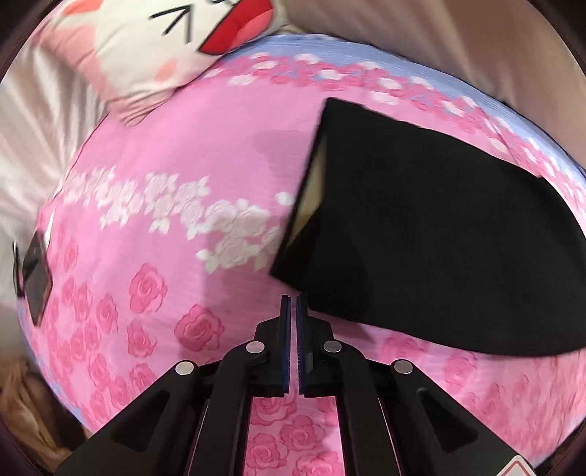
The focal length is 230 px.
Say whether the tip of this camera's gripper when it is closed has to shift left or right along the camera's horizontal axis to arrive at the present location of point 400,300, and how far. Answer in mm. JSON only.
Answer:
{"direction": "right", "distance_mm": 66}

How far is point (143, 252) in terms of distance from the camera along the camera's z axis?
16.2 cm

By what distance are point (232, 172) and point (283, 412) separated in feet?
0.635

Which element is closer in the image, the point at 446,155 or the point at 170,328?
the point at 170,328

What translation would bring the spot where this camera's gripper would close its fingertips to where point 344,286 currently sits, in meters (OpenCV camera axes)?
(0.030, -0.010, 0.002)

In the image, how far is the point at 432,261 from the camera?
132mm

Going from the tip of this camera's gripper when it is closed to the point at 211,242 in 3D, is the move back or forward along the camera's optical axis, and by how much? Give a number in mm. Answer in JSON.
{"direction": "forward", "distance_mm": 33}

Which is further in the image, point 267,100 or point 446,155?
point 267,100

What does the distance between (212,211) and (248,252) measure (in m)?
0.048

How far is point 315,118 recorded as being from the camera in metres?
0.217

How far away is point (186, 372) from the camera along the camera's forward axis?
60mm

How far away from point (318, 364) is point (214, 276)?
4.22 inches

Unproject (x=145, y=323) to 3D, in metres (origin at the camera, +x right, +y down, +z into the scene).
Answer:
(-0.115, 0.061, 0.140)

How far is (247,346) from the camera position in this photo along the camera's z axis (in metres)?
0.076

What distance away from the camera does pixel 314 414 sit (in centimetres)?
11.6

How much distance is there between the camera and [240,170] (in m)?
0.190

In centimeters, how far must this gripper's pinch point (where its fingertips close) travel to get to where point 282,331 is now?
4.3

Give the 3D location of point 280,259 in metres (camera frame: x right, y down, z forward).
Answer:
(-0.009, 0.010, 0.153)

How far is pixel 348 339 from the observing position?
0.135 metres

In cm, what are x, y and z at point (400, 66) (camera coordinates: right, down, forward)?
(19.7, -33.0, 28.5)

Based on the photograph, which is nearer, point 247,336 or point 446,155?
point 247,336

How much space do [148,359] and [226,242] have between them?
11.2cm

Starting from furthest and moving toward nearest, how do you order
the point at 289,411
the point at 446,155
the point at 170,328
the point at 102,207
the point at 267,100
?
the point at 267,100, the point at 102,207, the point at 446,155, the point at 170,328, the point at 289,411

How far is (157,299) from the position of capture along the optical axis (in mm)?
147

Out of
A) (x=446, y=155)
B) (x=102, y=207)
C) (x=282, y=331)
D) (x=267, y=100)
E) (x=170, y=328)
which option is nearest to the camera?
(x=282, y=331)

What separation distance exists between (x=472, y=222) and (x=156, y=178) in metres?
0.294

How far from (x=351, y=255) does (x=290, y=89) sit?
0.237m
